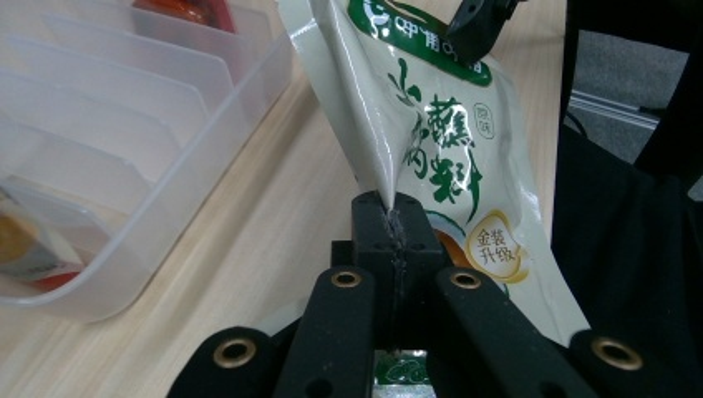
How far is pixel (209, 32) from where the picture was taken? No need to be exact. That's 22 centimetres.
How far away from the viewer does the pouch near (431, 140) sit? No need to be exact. 16 centimetres.
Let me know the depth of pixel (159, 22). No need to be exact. Maybe 22 centimetres.
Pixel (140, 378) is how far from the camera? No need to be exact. About 16 centimetres from the camera.
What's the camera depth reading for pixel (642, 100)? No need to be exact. Depth: 123 centimetres.
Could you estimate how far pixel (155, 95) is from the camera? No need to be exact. 20 centimetres.
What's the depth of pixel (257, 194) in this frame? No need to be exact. I'd say 22 centimetres.
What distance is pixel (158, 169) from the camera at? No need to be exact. 20 centimetres from the camera.
